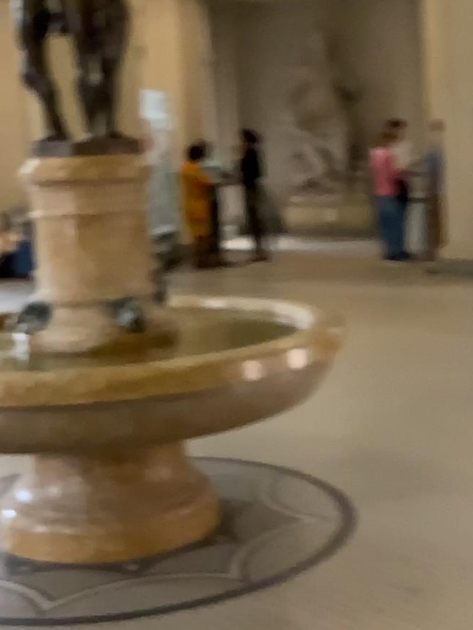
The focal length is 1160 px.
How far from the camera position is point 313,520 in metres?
4.55

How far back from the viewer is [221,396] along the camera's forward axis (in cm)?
387

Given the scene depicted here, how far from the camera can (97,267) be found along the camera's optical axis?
4452 mm

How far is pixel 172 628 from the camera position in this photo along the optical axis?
369 cm

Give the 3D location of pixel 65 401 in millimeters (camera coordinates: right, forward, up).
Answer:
(-544, 3718, -275)

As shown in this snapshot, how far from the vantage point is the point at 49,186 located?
442cm

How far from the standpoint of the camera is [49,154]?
174 inches

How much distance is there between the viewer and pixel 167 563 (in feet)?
13.8

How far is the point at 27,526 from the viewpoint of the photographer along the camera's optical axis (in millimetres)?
4370

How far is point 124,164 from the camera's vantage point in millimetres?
4472
